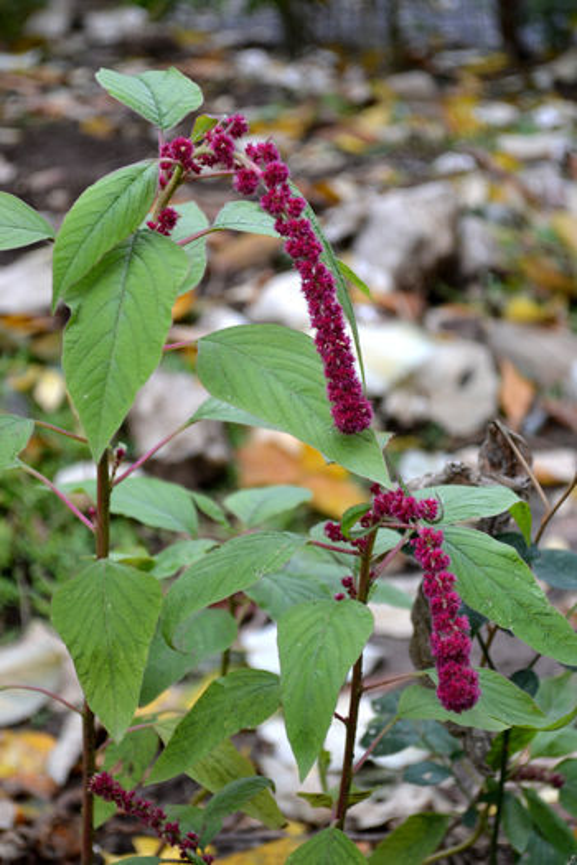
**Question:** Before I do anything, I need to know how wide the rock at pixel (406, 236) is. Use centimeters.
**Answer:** Around 14.9 centimeters.

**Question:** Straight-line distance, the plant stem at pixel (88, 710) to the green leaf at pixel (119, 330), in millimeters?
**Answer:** Around 216 millimeters.

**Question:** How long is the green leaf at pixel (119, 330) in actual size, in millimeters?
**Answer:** Around 101 millimeters.

